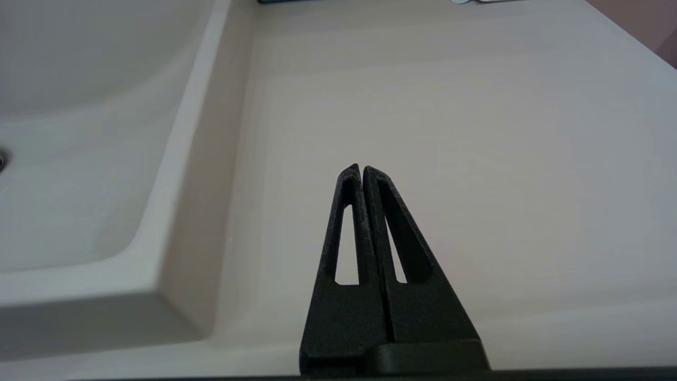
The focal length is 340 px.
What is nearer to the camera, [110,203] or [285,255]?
[285,255]

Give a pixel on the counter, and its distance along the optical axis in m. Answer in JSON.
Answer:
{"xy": [476, 132], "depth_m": 0.264}

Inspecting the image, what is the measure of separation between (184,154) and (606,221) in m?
0.26

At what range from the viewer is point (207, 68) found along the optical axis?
234 millimetres

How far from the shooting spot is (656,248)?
7.70 inches

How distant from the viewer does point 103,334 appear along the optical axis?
0.17 metres

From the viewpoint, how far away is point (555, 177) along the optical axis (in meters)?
0.23

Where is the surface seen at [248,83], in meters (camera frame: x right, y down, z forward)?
(-0.087, -0.103, 0.324)

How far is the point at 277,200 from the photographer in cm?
23.7

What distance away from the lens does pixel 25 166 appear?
329mm

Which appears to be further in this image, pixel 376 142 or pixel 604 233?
pixel 376 142

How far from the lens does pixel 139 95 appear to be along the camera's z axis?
377 mm

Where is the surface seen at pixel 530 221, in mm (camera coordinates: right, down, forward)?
(119, 19, 213)

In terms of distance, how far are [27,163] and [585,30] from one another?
571 millimetres

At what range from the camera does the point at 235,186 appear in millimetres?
249

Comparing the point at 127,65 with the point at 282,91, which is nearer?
the point at 282,91

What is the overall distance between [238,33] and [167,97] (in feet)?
0.35

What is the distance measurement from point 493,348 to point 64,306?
0.656ft
